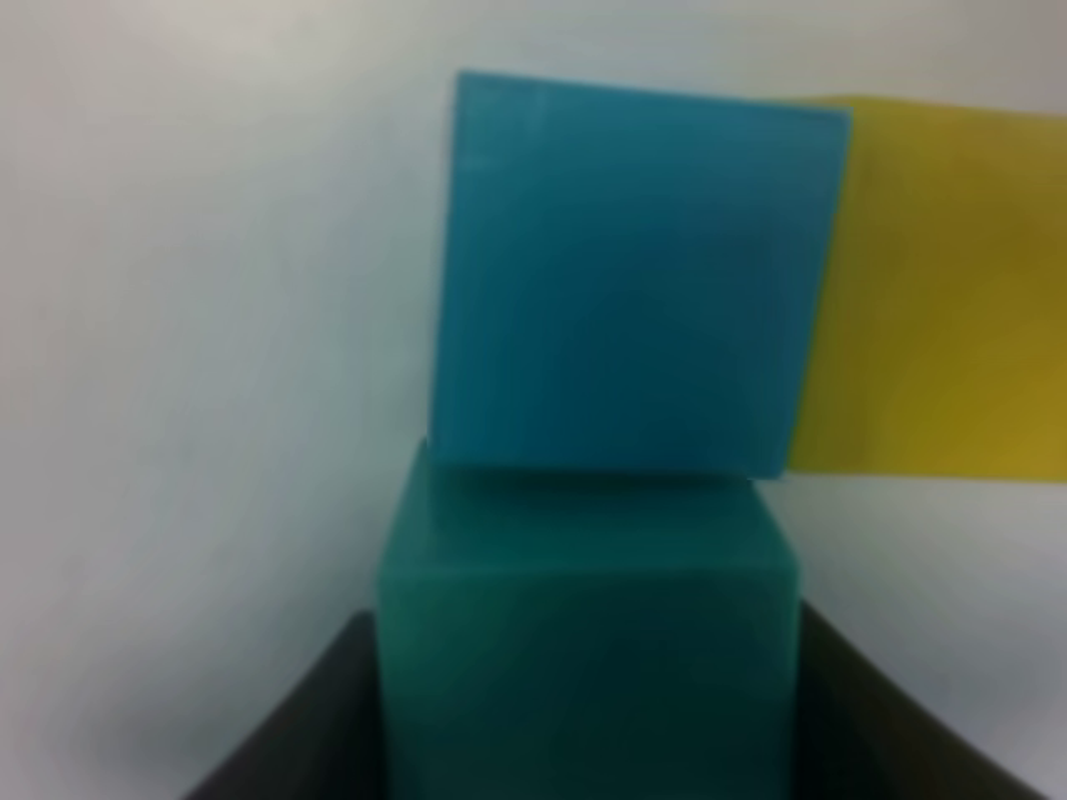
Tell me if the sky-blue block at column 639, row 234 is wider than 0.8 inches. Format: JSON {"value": true}
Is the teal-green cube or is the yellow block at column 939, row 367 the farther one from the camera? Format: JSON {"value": "yellow block"}
